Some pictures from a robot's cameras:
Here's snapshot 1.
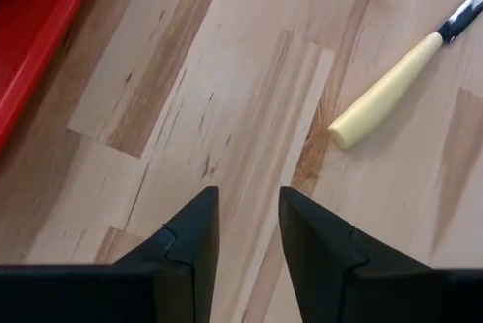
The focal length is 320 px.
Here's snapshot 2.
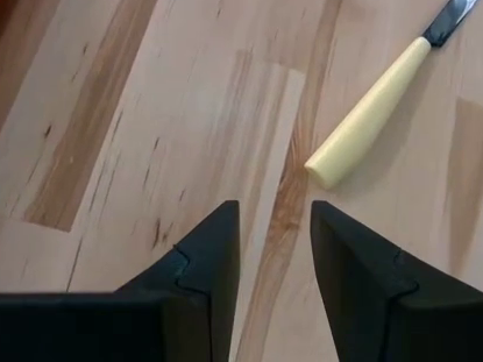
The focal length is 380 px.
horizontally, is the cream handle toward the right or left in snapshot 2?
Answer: Right
